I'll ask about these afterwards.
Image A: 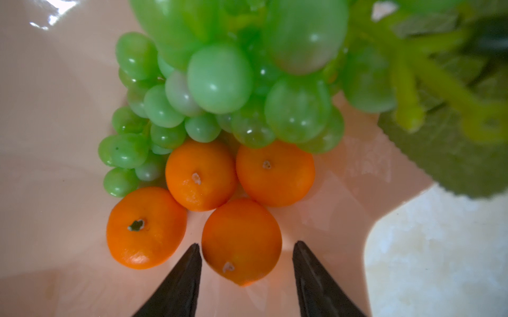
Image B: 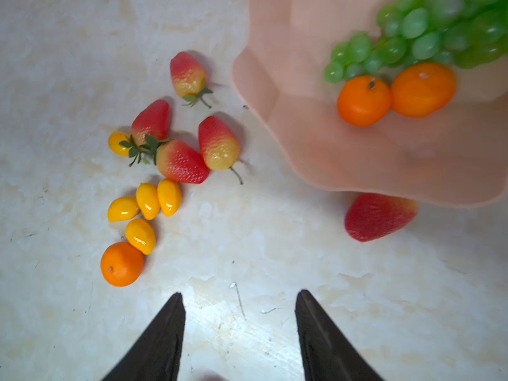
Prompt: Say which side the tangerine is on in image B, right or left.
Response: Right

